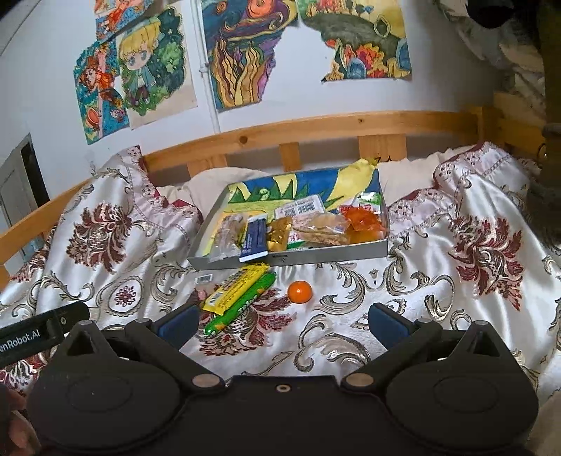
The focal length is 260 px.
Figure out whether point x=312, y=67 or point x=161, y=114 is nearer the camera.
point x=312, y=67

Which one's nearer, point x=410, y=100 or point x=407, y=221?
point x=407, y=221

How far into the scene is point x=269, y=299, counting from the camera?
approx. 37.2 cm

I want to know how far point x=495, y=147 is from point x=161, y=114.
approx. 85.7 cm

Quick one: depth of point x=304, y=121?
approx. 56.7 cm

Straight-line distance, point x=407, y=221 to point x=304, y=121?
approx. 32.9 cm

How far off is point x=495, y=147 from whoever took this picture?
approx. 35.9 cm

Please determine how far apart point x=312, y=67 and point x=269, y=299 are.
approx. 55.9 cm

